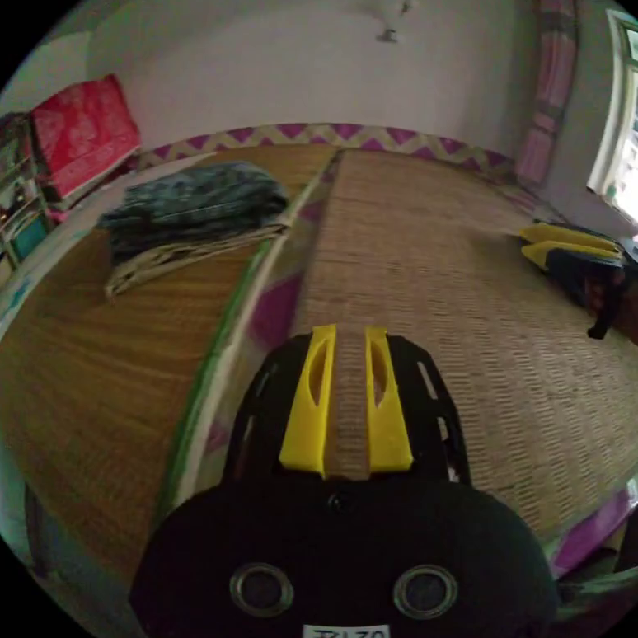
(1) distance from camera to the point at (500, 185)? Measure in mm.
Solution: 1257 millimetres from the camera.
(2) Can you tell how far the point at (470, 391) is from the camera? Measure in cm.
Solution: 29.0 centimetres or so.
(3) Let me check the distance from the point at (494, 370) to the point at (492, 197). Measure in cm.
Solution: Around 123.0 centimetres.
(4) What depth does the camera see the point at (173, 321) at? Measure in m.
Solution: Its depth is about 0.381 metres.
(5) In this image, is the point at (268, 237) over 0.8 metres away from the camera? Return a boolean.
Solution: False
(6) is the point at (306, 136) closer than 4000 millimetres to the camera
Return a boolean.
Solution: True
